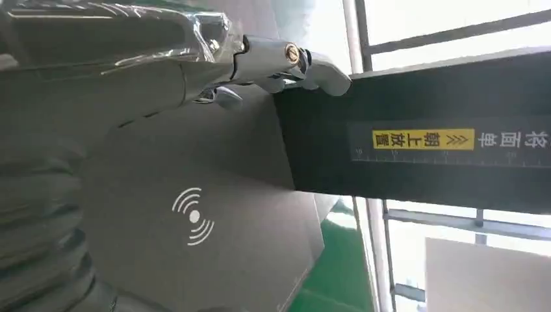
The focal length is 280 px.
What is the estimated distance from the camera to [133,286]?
17.3 centimetres

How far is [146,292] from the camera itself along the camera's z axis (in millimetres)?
180

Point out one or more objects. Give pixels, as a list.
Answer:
- black post (415, 130)
